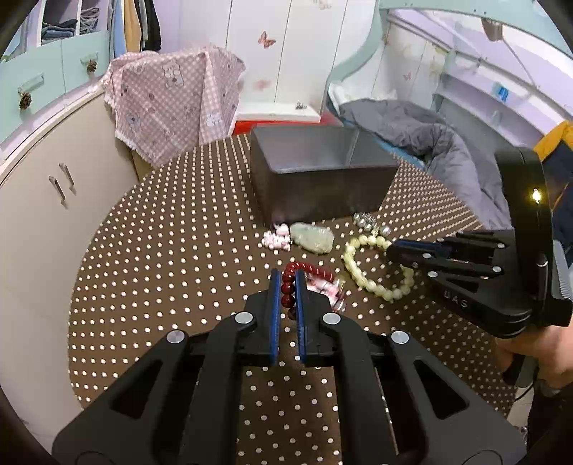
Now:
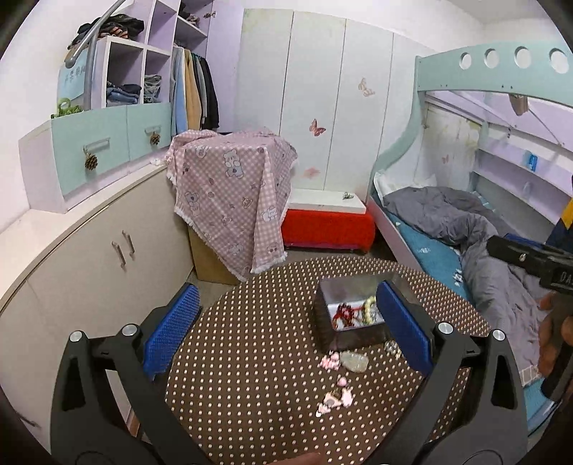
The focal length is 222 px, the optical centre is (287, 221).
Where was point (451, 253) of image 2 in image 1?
[415, 161]
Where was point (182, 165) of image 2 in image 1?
[120, 86]
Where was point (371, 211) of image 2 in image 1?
[326, 120]
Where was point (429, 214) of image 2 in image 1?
[390, 122]
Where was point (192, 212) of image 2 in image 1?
[134, 134]
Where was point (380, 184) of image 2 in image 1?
[335, 94]
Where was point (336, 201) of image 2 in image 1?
[288, 110]
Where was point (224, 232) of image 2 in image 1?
[168, 148]
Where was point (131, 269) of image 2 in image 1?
[72, 204]
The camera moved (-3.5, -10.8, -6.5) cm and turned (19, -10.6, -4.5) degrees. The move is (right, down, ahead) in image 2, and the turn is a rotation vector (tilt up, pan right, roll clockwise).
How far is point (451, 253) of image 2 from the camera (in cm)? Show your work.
In image 1: (415, 161)
Lens distortion: too large to triangulate
Estimated depth: about 97.3 cm
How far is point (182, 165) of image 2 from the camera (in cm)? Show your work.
In image 1: (120, 86)
Lens distortion: too large to triangulate
Estimated depth: about 92.8 cm
